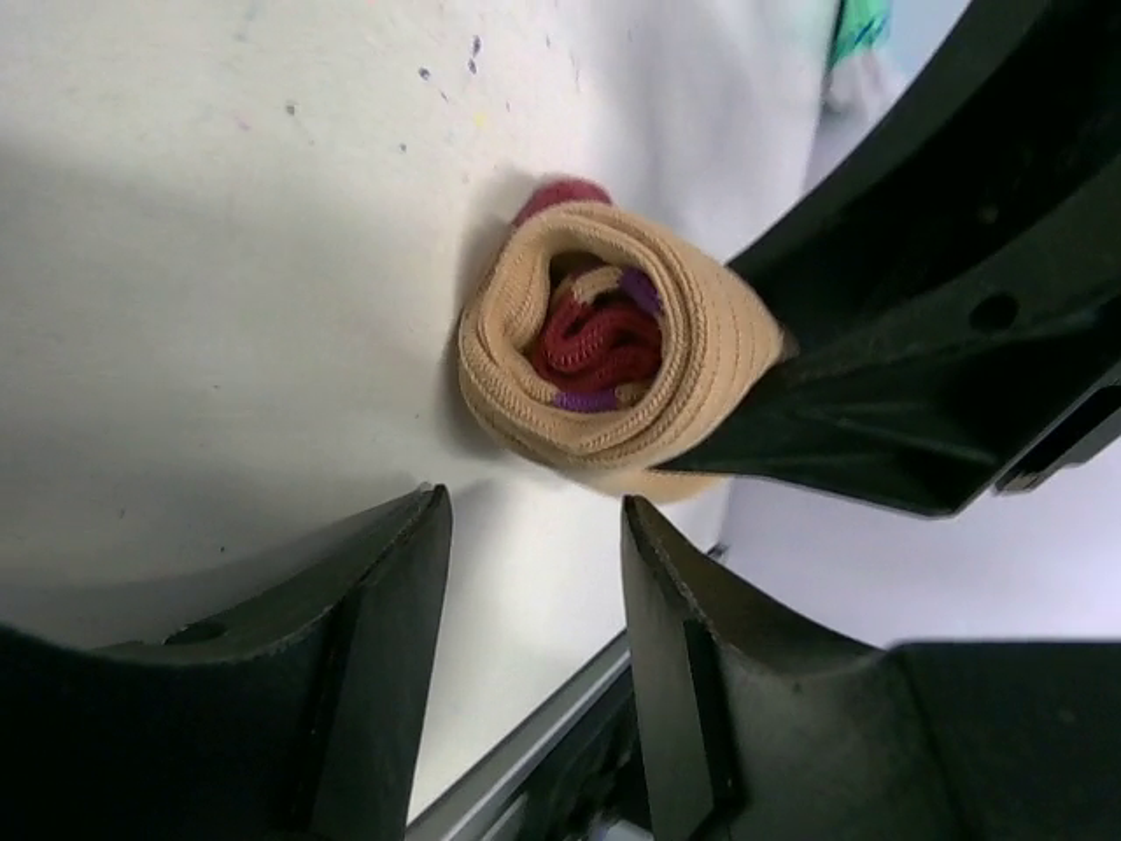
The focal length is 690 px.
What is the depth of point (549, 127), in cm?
15.8
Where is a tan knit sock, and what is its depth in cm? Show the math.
Position in the image: (722, 340)
Edges: (482, 280), (728, 415)
Apparent size = sqrt((728 - 482)**2 + (415 - 280)**2) = 281 px
True size ~ 5.5 cm
Distance = focal length * true size / apparent size = 690 * 5.5 / 281 = 13.5 cm
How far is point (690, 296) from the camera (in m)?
0.118
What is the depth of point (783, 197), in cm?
46.5
